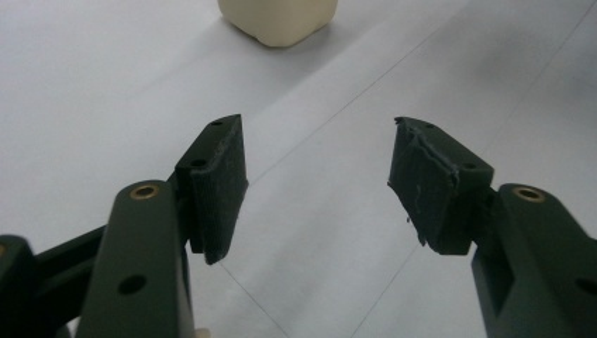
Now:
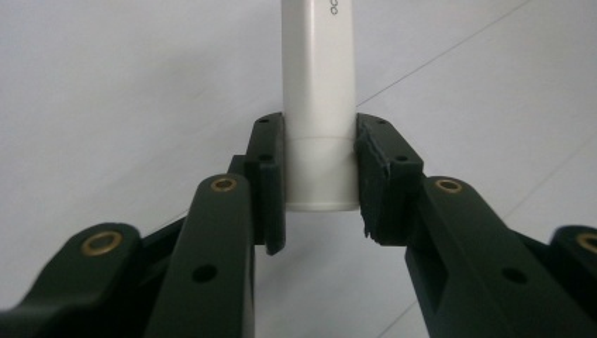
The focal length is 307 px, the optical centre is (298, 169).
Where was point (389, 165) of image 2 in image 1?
on the gripper
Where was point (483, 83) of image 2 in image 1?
[318, 189]
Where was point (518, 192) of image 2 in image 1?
[362, 308]
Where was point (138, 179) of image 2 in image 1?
out of view
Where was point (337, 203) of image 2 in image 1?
moved
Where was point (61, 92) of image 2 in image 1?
out of view
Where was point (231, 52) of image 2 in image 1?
[39, 217]
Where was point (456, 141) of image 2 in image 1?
[289, 263]
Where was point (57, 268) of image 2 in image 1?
on the gripper
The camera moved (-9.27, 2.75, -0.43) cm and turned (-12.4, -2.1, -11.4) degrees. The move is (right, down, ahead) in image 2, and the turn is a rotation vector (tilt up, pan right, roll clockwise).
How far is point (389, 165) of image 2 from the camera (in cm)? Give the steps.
Same point in image 1: it moves with the camera, so can't triangulate
Depth by eye ≈ 7.9 cm
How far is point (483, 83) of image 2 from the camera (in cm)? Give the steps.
Same point in image 1: (318, 189)
Lens distortion: small
With the camera's turn undone = (318, 189) rotated by (12.4, 2.1, 11.4) degrees = (332, 127)
Disparity in x = 332 - 483 = -151 px
Pixels from centre = 332 - 298 = 34 px
Depth = (focal length · move right - pixels from centre · move ahead) / disparity = (307 · (-9.27) - 34 · (-0.43)) / (-151) = (-2845.89 - (-14.62)) / (-151) = -2831.27 / (-151) = 18.8 cm
